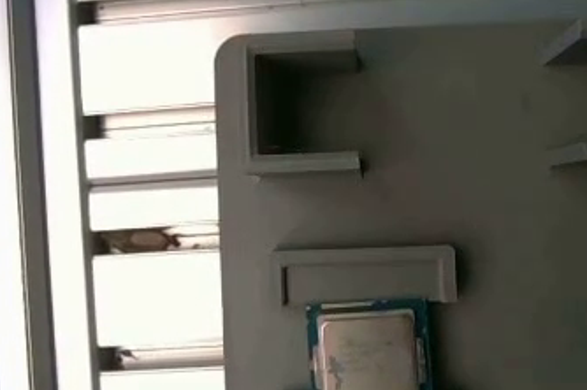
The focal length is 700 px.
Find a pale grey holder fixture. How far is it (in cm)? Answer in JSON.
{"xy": [283, 62], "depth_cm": 20.7}
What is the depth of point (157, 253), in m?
0.238
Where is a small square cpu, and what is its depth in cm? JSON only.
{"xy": [368, 350], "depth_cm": 21.3}
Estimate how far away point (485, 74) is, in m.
0.226
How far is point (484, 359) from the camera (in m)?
0.225
